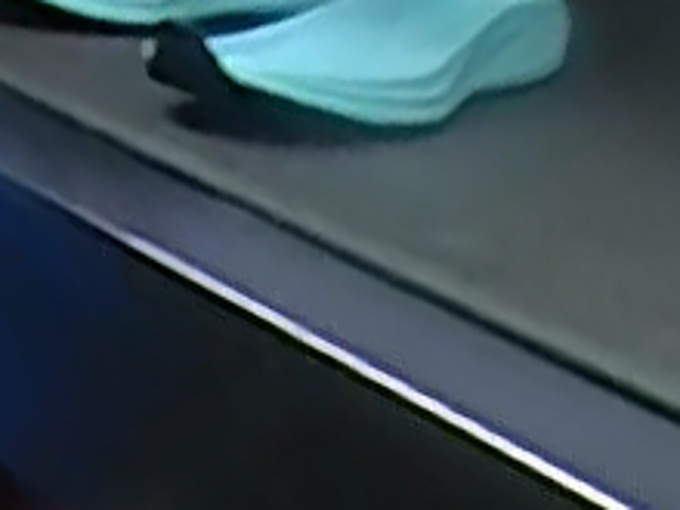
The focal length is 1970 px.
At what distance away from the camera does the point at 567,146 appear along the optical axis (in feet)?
2.097

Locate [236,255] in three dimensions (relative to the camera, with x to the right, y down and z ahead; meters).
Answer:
(-0.029, 0.000, 0.549)

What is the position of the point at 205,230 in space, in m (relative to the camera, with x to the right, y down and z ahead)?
(-0.039, -0.007, 0.573)

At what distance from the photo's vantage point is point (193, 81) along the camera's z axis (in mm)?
639

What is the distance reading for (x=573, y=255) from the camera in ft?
1.787

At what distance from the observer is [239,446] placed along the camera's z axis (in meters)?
0.751

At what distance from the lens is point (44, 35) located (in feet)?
2.372

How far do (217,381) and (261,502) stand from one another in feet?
0.317

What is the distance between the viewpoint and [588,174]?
614 mm

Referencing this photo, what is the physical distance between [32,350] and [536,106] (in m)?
0.225

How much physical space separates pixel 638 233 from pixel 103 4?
251 mm

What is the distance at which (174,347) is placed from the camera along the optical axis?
2.271 feet

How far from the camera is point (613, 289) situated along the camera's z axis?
0.511 metres

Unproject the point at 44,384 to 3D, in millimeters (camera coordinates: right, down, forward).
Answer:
(-117, 51, 790)

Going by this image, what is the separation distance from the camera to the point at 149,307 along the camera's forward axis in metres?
0.667

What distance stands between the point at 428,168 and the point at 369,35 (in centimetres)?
6.7
